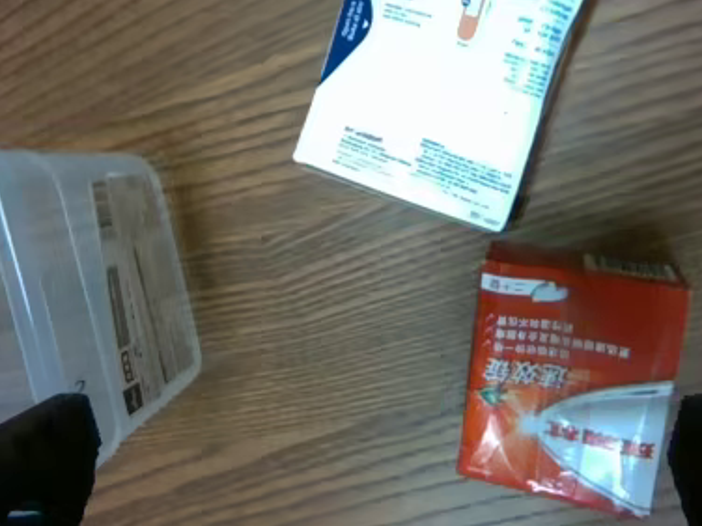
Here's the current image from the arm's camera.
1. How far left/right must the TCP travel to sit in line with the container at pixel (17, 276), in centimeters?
10.1 to the left
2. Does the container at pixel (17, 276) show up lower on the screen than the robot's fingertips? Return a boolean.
False
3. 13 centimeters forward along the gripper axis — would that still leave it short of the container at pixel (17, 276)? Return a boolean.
False
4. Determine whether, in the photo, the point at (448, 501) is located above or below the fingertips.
Below
